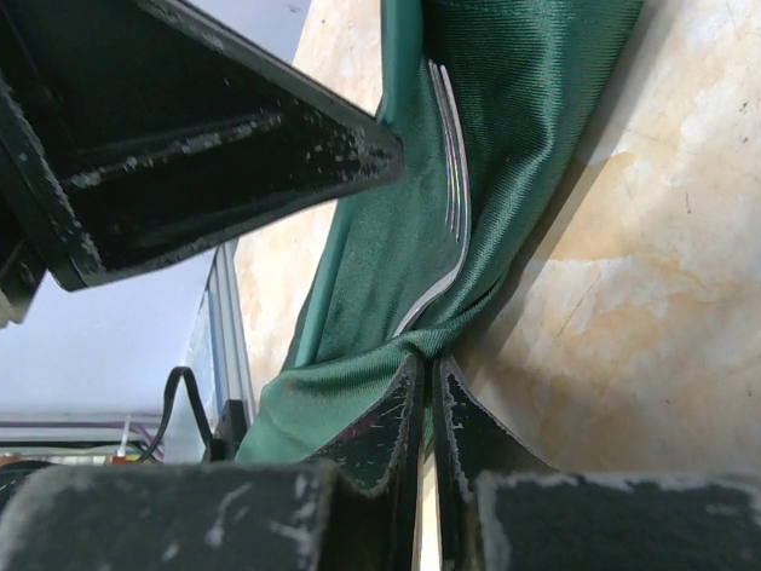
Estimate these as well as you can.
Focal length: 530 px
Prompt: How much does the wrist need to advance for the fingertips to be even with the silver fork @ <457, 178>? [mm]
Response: 36

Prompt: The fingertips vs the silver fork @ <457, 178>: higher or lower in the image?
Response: lower

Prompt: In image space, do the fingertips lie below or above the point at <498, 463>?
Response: above

